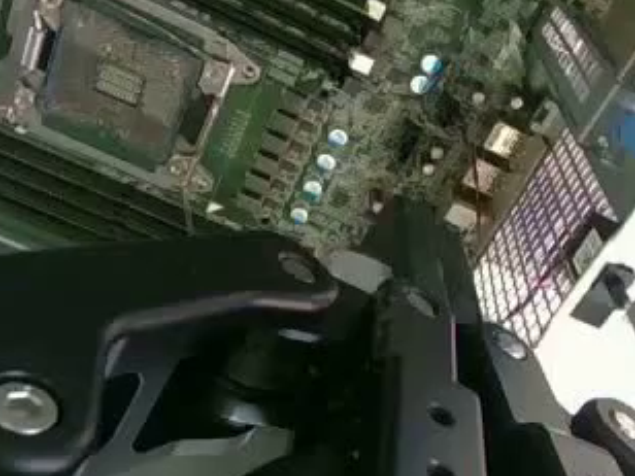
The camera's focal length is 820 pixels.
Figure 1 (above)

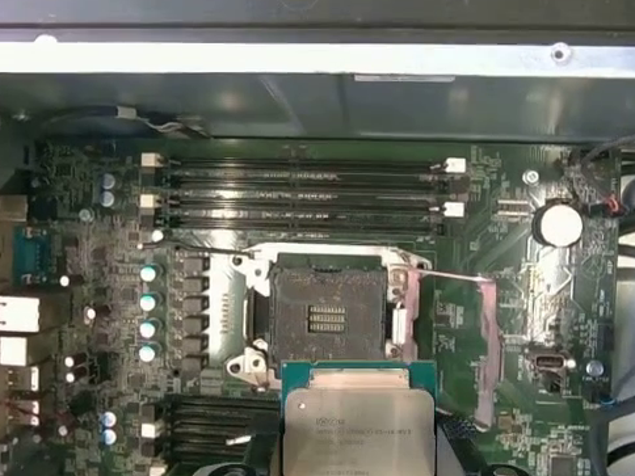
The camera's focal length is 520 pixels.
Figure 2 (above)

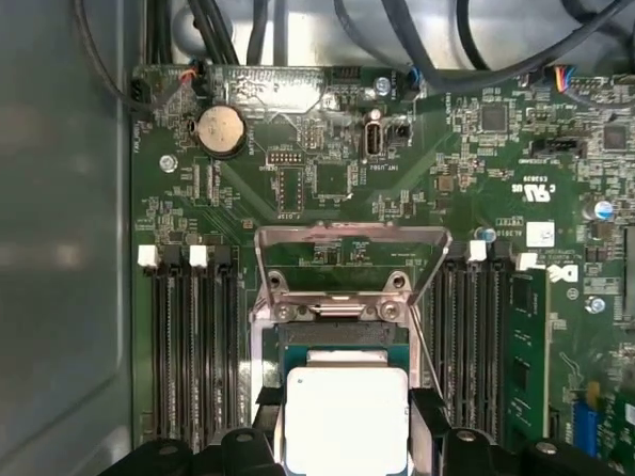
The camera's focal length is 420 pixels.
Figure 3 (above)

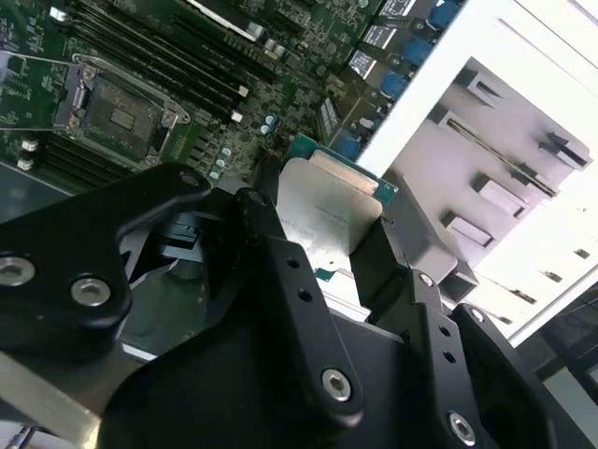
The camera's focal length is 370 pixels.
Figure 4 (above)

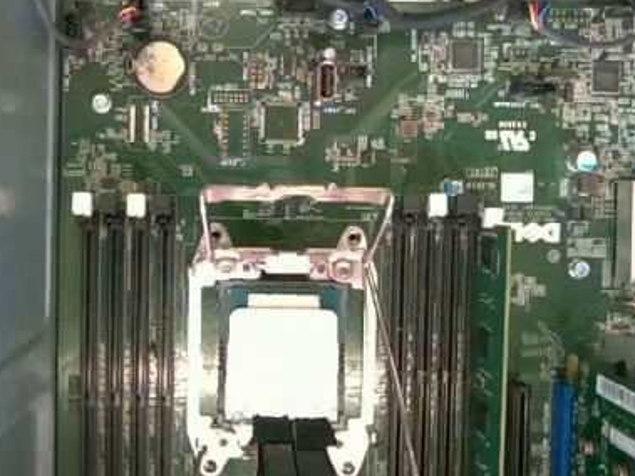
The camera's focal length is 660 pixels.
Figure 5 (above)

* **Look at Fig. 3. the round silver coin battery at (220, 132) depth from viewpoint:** 18 centimetres
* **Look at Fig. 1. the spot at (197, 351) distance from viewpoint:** 10 centimetres
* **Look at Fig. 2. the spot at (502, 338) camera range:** 26 centimetres
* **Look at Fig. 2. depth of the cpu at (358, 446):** 14 centimetres
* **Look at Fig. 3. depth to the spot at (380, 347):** 15 centimetres
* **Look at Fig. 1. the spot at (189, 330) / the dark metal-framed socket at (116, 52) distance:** 27 centimetres
